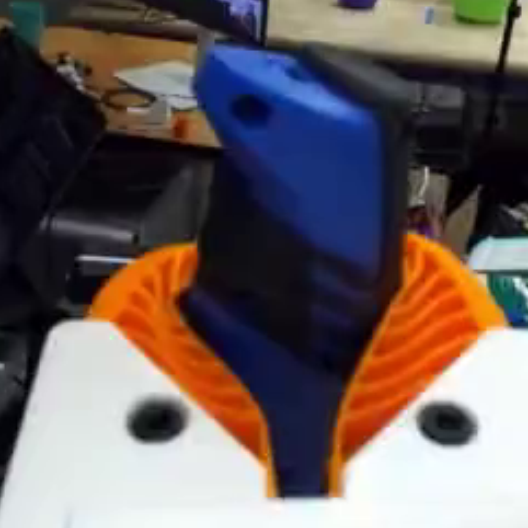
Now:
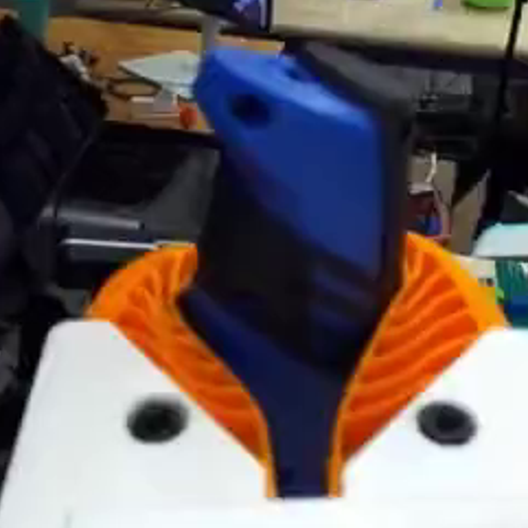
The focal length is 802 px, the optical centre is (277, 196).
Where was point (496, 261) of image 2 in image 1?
[488, 275]
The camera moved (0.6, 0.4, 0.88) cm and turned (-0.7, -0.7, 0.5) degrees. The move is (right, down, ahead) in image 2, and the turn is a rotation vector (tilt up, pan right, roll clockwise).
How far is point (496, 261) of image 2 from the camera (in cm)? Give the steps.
Same point in image 1: (488, 275)
Lens distortion: small
Without the rotation = (488, 275) rotated by (0.7, 0.7, -0.5) degrees = (499, 263)
Disparity in x = 499 - 496 = 3 px, too small to triangulate
Depth by eye ≈ 84.4 cm
